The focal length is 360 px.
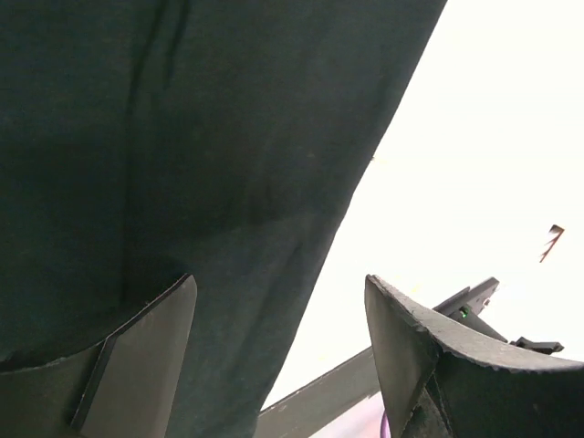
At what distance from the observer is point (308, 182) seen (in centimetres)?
16.5

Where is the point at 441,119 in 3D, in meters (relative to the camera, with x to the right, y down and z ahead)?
(0.084, -0.060, 0.208)

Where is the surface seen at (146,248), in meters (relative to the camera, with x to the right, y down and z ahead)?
(-0.056, 0.010, 0.132)

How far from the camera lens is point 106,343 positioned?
0.079 metres

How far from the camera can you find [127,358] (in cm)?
8.7

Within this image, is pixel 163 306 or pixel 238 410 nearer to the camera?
pixel 163 306

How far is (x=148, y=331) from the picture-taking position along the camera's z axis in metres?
0.099

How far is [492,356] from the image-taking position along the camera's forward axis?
0.067 m

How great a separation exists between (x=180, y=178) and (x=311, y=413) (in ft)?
1.014

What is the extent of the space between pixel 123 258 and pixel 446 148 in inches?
7.84

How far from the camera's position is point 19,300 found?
0.115m

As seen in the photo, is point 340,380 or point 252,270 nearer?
point 252,270

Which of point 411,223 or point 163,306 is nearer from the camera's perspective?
point 163,306

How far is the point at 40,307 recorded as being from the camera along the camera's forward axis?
120 millimetres

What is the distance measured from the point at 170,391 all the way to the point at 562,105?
366 millimetres

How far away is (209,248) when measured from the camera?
149 mm
